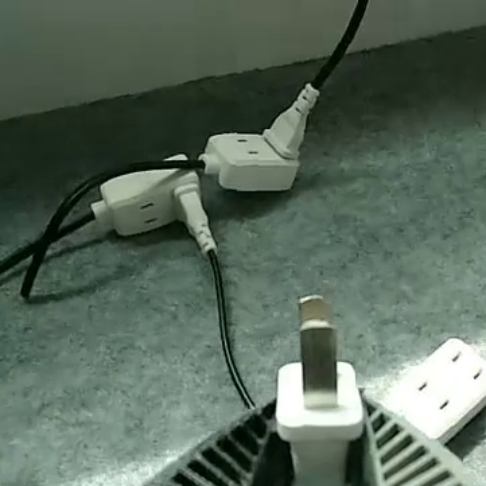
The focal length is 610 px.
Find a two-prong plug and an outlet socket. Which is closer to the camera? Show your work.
Two-prong plug: at (319, 393), depth ≈ 11.4 cm
Outlet socket: at (444, 388), depth ≈ 26.2 cm
Compare the depths: 11.4 < 26.2
Answer: two-prong plug
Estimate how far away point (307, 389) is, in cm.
11.4
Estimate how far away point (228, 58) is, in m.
0.424
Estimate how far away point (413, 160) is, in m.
0.384
